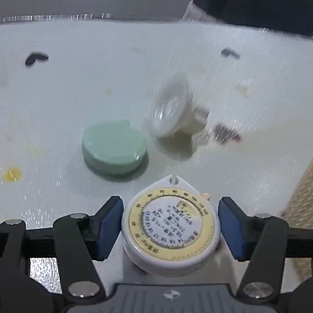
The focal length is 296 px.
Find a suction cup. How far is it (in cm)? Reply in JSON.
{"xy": [175, 111], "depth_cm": 23.9}
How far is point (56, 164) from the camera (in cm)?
21.5
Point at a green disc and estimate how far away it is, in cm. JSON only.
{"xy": [114, 146], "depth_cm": 22.1}
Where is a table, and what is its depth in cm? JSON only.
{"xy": [13, 91], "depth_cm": 26.3}
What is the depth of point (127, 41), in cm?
37.1
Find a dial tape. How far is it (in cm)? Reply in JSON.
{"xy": [171, 231], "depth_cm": 12.9}
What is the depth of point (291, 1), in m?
0.64
